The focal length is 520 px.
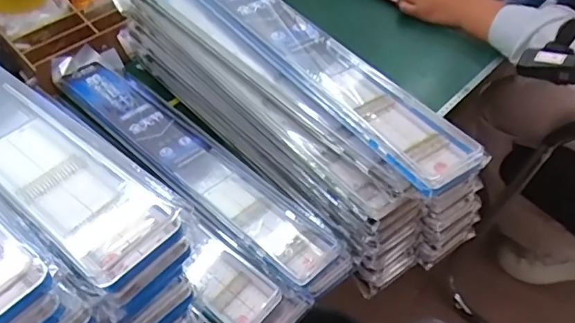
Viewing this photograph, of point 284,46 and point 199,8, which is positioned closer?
point 284,46

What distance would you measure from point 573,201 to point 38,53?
2.627 feet

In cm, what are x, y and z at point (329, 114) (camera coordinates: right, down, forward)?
(3.5, -3.9, 43.1)

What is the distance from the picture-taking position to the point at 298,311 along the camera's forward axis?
44.9 centimetres

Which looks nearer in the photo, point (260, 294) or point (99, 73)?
point (260, 294)

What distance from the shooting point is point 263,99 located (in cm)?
48.5

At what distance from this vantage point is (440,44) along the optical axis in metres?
0.71

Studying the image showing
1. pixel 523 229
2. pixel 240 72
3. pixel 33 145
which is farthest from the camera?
pixel 523 229

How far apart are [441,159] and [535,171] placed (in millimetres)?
516

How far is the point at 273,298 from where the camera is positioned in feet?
1.43

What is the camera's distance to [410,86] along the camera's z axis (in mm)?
772

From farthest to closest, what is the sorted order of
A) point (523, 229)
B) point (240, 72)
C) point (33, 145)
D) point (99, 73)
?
1. point (523, 229)
2. point (99, 73)
3. point (240, 72)
4. point (33, 145)

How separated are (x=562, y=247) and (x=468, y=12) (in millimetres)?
600

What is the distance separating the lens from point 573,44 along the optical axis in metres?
0.62

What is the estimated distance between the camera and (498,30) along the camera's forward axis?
0.67 meters

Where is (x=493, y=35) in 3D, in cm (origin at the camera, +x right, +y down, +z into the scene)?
(27.1, -16.6, 68.0)

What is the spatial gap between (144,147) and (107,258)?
0.30 m

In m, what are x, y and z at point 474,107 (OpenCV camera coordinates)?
(0.332, -0.097, 0.923)

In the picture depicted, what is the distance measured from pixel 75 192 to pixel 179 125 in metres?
0.29

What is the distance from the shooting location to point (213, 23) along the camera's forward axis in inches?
20.94

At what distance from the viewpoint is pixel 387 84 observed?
438mm

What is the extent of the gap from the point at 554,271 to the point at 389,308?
35.6cm
